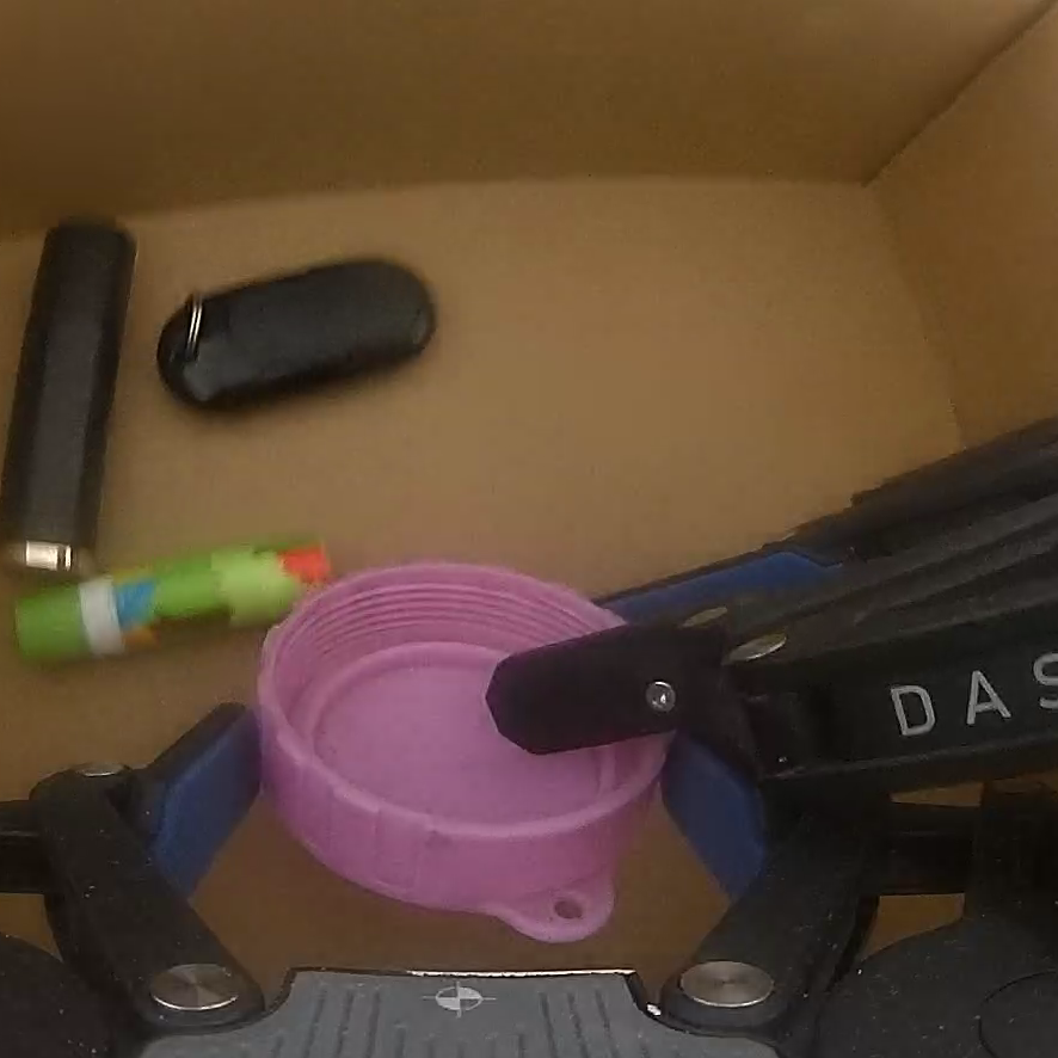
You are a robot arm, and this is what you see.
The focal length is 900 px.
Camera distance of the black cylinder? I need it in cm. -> 16.3 centimetres
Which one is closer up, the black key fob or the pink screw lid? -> the pink screw lid
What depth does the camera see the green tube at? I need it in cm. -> 16.3 centimetres
